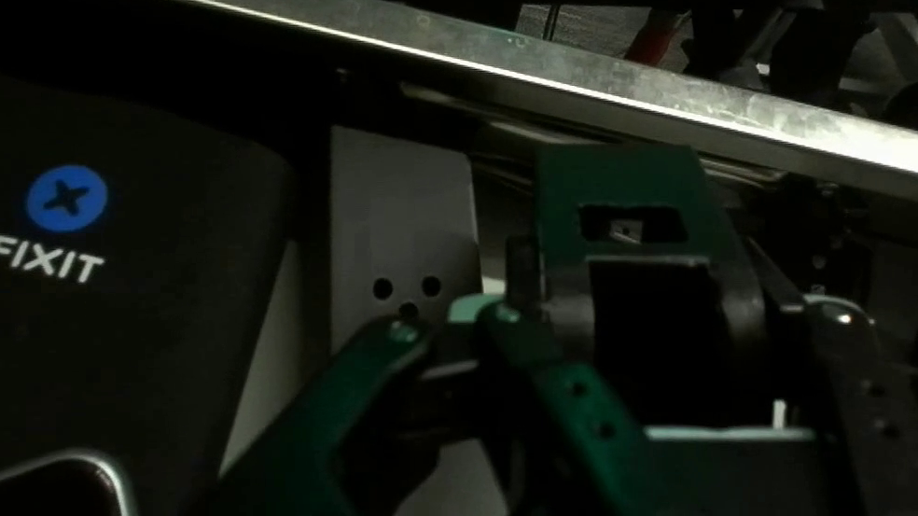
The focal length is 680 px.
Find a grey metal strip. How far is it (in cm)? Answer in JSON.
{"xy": [480, 62], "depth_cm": 21.3}
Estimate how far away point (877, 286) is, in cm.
27.1
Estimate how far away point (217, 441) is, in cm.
19.7
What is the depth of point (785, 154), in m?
0.224
